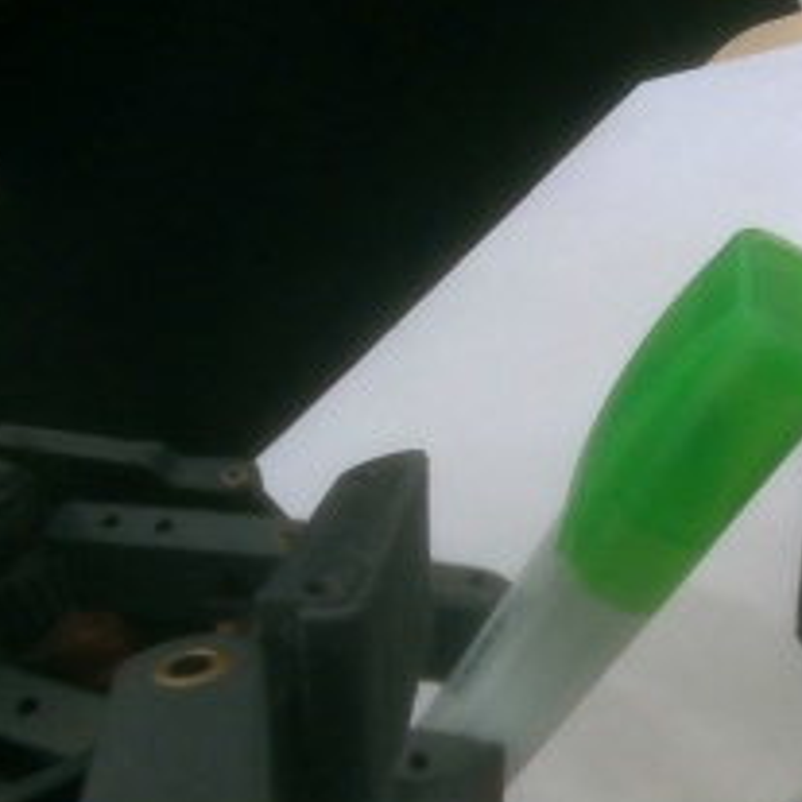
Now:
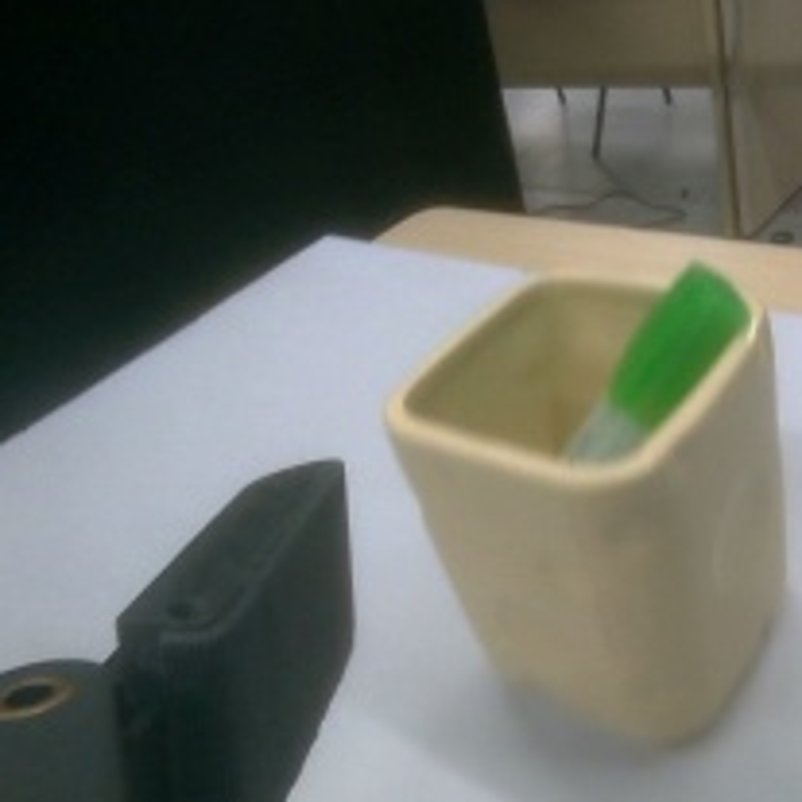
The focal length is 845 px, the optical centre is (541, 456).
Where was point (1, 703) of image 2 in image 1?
on the gripper
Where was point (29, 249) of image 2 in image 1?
[362, 229]
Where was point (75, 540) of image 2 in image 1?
[465, 388]
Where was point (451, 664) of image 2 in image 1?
out of view
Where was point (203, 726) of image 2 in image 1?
on the gripper
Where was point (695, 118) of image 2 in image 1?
out of view
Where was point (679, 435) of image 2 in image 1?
out of view
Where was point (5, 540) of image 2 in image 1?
[402, 405]
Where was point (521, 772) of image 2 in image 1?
out of view
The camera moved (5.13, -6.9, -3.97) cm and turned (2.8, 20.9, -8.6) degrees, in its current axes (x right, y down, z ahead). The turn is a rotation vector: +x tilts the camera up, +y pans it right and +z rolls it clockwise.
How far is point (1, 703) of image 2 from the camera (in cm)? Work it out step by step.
Match in image 1: it moves with the camera, so can't triangulate
Estimated depth ≈ 6.3 cm
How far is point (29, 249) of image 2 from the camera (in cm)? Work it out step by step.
Match in image 1: (362, 229)
Lens distortion: small
With the camera's turn undone = (362, 229) rotated by (-2.8, -20.9, 8.6) degrees = (43, 189)
Shift in y = 189 − 249 = -60 px
Pixels from centre = 189 − 456 = -267 px
Depth = (focal length × move down − pixels from centre × move ahead) ÷ shift = (845 × (-6.9) − (-267) × (-3.97)) ÷ (-60) = (-5830.5 − 1059.99) ÷ (-60) = -6890.49 ÷ (-60) = 114.8 cm
